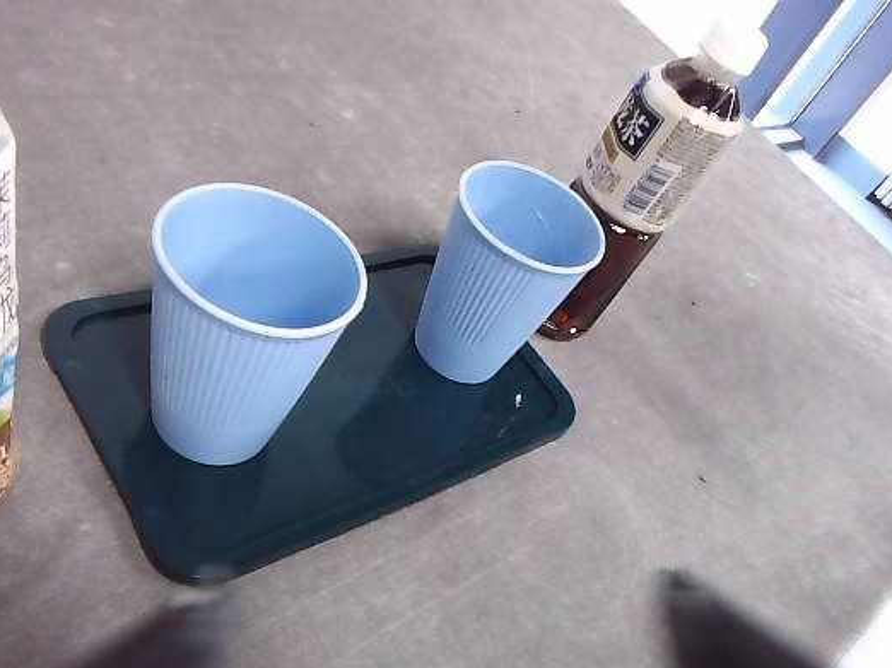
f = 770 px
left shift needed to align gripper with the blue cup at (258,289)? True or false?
true

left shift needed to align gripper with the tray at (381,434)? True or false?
true

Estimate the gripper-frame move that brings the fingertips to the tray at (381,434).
left: 3.5 centimeters; down: 8.5 centimeters; forward: 27.6 centimeters

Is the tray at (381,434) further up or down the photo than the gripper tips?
up

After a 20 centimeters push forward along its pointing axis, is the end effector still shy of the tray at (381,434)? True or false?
true

